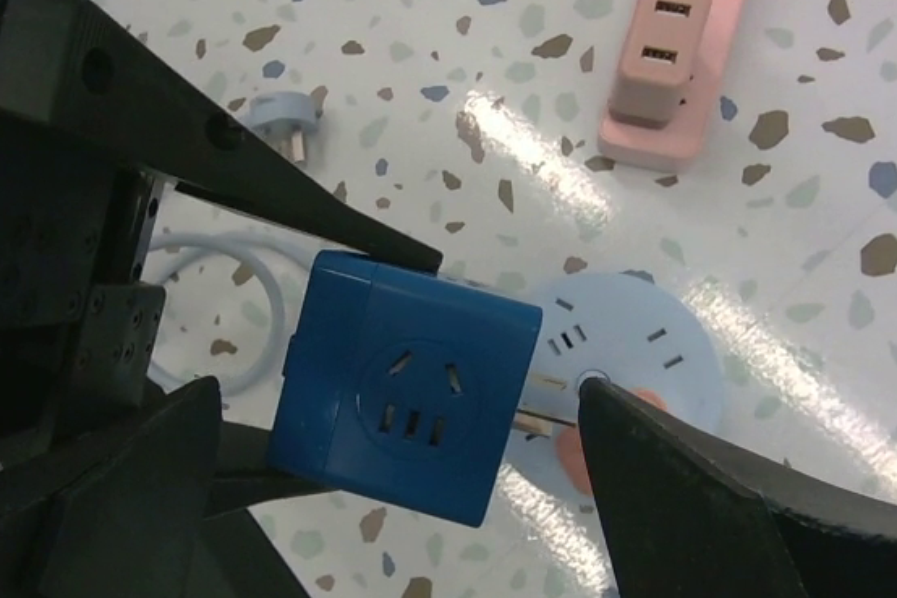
### Does the blue cube plug surpass 2cm in width?
Yes.

